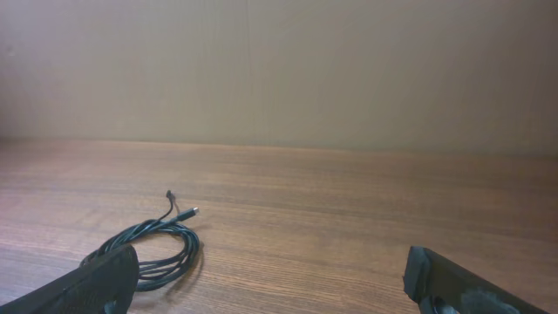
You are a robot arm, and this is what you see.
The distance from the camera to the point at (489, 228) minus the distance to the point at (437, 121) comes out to -19 centimetres.
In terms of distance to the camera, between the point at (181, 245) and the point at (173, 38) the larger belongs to the point at (173, 38).
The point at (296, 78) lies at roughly 58 centimetres from the camera.
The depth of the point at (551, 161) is 51 centimetres.
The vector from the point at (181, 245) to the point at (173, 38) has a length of 45 centimetres.
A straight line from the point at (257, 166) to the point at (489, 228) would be 38 centimetres long.
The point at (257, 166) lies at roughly 57 centimetres from the camera.
